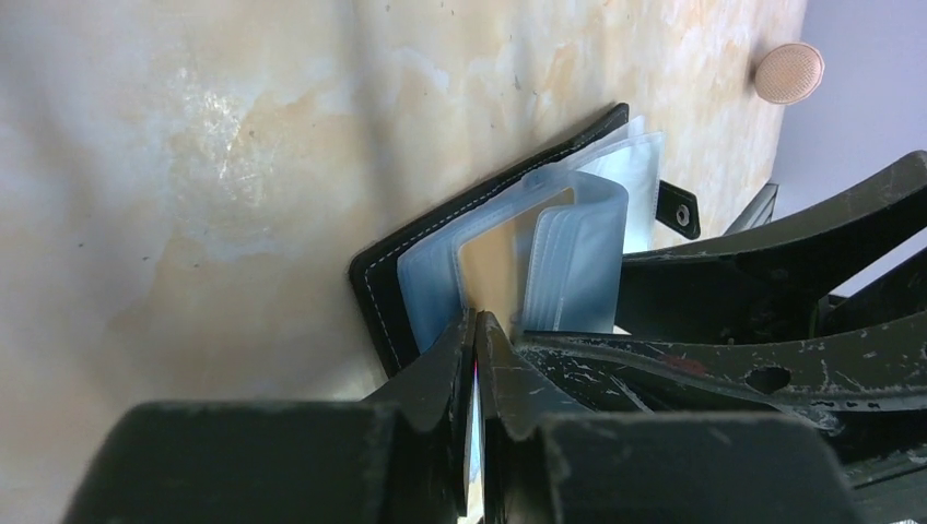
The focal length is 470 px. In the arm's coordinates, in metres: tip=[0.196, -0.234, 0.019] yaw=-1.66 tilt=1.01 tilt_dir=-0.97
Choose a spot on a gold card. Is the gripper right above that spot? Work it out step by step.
Gold card: pixel (493, 259)
Where the gripper would land: (447, 315)
Gap right in the image ≈ 0.006 m
Gap up in the image ≈ 0.021 m
Image right, in the arm's axes = (cos(yaw), sin(yaw)) = (cos(-1.66), sin(-1.66)) = (-0.089, -0.996)
Image up, in the arm's axes = (-sin(yaw), cos(yaw)) = (0.996, -0.089)
Move = gap right × image right + gap up × image up = 0.006 × (-0.089, -0.996) + 0.021 × (0.996, -0.089) = (0.020, -0.008) m
New position = tip + move = (0.196, -0.234) + (0.020, -0.008) = (0.216, -0.242) m
Distance to move = √(0.020² + (-0.008)²) = 0.022 m
Lined up (within 0.02 m)? 0.022 ≥ 0.02, so no
